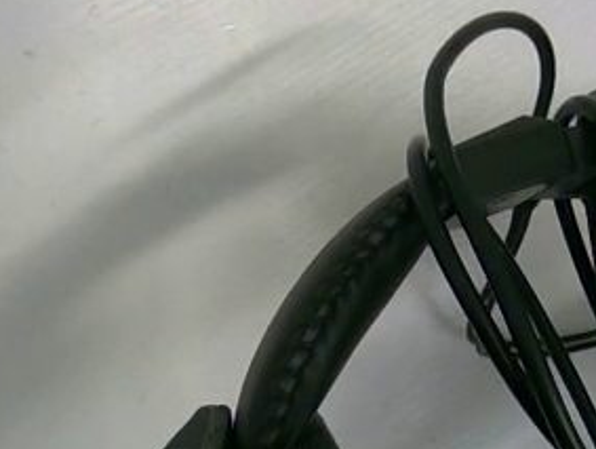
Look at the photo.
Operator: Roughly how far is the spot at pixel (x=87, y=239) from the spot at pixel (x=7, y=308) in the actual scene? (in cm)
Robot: 3.1
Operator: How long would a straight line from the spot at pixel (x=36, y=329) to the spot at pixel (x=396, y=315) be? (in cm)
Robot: 11.7
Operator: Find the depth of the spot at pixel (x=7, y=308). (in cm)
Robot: 23.6
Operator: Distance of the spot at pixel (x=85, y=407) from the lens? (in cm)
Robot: 25.1
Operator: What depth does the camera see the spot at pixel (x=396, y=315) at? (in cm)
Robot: 27.6
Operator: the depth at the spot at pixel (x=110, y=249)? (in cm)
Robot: 24.1
